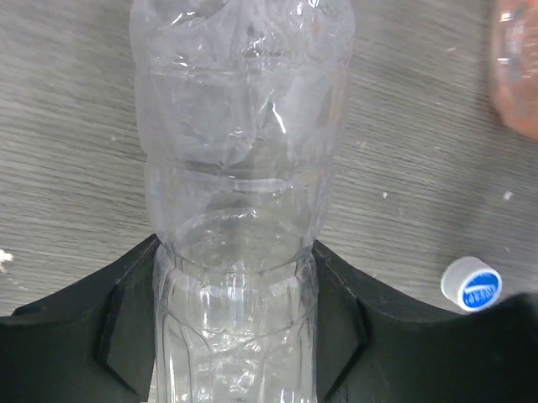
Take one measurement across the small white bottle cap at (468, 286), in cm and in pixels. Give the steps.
Real size ≈ 2.9 cm
Endpoints: (457, 304), (485, 264)
Apparent size = sqrt((485 - 457)^2 + (304 - 264)^2) = 49 px
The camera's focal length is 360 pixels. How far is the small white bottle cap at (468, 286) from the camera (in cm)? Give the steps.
Distance = focal length * real size / apparent size = 360 * 2.9 / 49 = 21.3 cm
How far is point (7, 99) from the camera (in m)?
0.151
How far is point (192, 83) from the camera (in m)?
0.096
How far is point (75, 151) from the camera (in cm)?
16.3
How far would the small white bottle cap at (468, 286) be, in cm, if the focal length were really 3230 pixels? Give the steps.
Distance = focal length * real size / apparent size = 3230 * 2.9 / 49 = 191.2 cm
